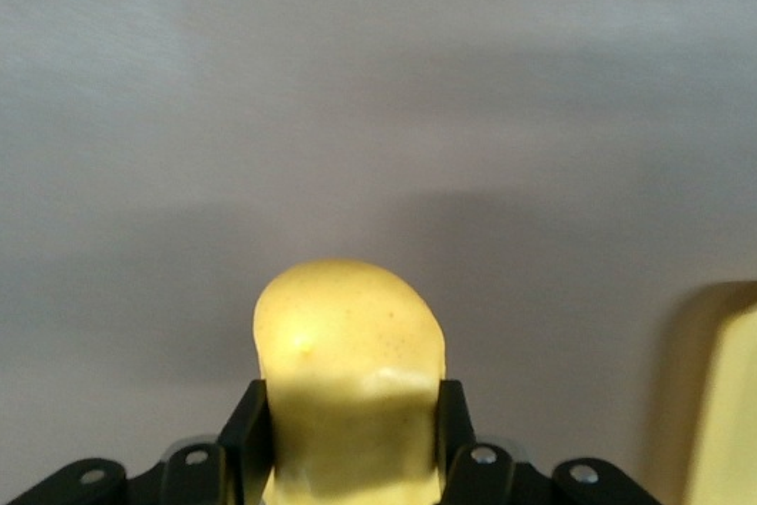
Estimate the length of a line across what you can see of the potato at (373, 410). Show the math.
Actual size ≈ 4.1 cm
Edges: (271, 410), (434, 410)
Size in pixels = 434 - 271 = 163 px
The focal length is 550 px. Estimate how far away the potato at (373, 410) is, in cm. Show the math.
Depth = focal length * actual size / size in pixels = 550 * 4.1 / 163 = 13.8 cm
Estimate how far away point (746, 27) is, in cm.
24.7
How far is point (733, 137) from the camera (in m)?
0.26
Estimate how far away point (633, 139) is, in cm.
25.8
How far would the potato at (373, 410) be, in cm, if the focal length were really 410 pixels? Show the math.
Depth = focal length * actual size / size in pixels = 410 * 4.1 / 163 = 10.3 cm
